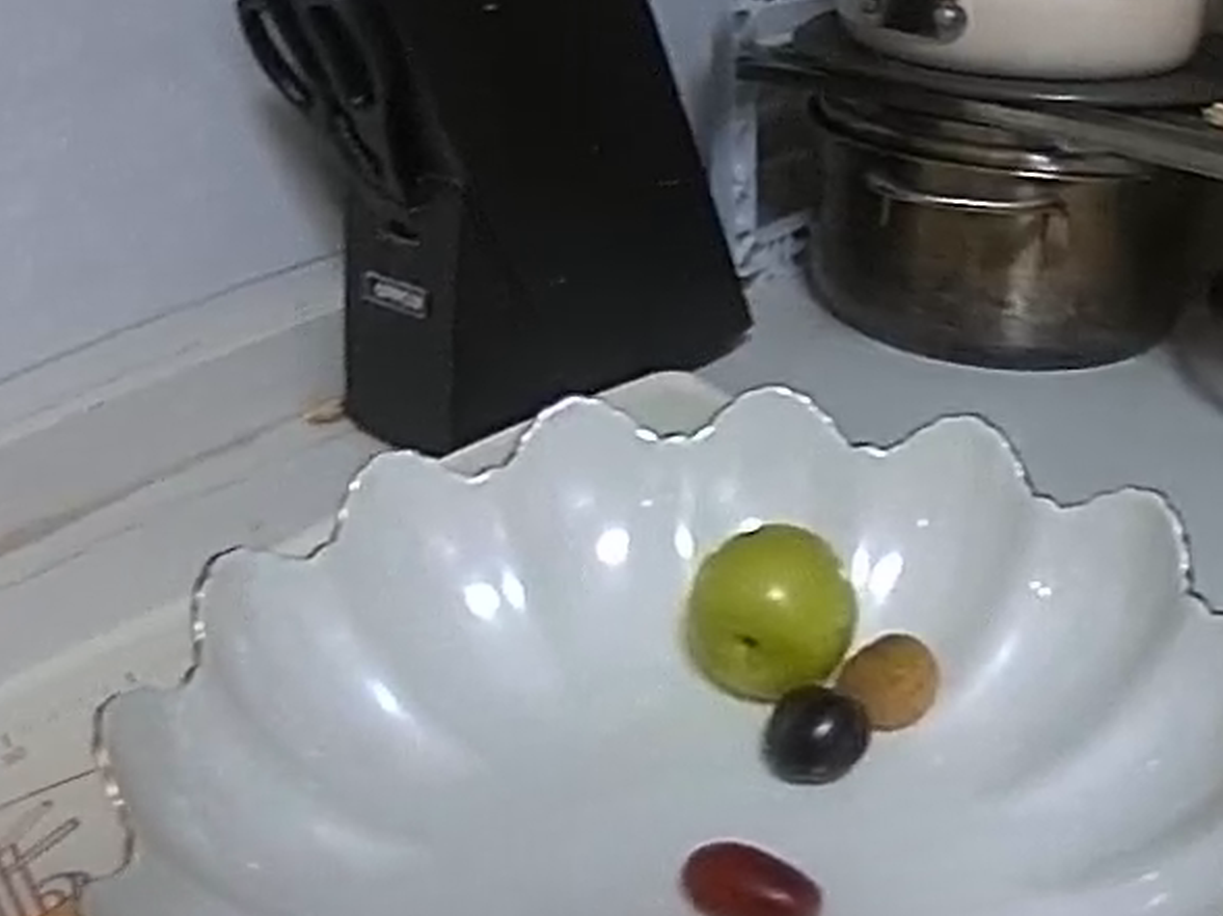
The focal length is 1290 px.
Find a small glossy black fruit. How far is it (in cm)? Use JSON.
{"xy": [812, 740], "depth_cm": 33.5}
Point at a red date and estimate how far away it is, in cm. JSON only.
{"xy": [731, 879], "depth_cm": 29.9}
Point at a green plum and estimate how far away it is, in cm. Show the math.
Position in the image: (765, 617)
Opposite edges: (686, 645), (847, 579)
Size in the image = √((847 − 686)² + (645 − 579)²) = 174 px
Real size ≈ 5.0 cm
Distance = focal length × real size / size in the image = 1290 × 5.0 / 174 = 37.1 cm
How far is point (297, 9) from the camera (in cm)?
38.5
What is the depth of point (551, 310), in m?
0.491
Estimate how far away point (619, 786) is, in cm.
34.7
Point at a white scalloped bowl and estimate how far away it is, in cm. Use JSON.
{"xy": [443, 740], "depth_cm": 35.4}
